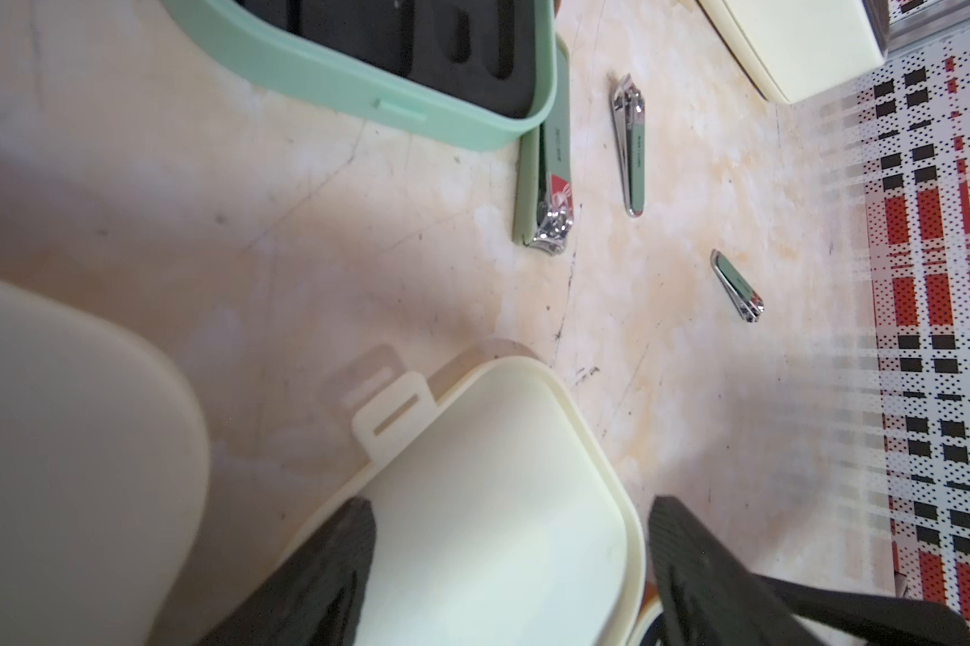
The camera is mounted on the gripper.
Estimate the straight-line distance from the gripper tips to the mint-handled clipper seen at (626, 100).
Answer: I'd put it at 0.168m.
How far apart sideways are the gripper tips and the lid seen at (512, 559), and in what direction?
Answer: Maybe 0.002m right.
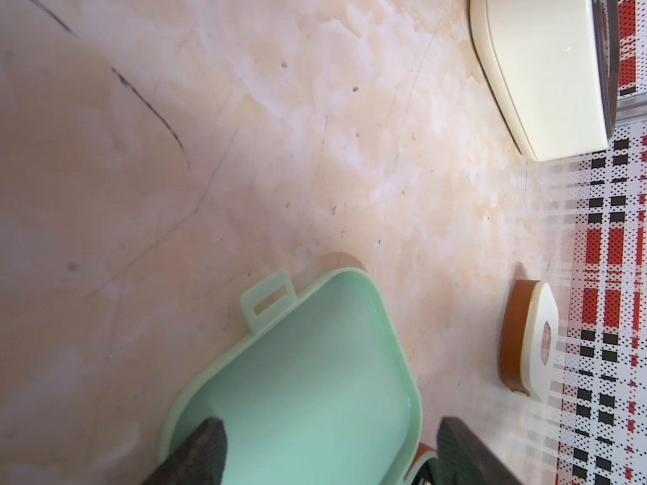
Estimate the straight-line distance from the gripper tips to the lid seen at (312, 392).
Answer: I'd put it at 0.032m.
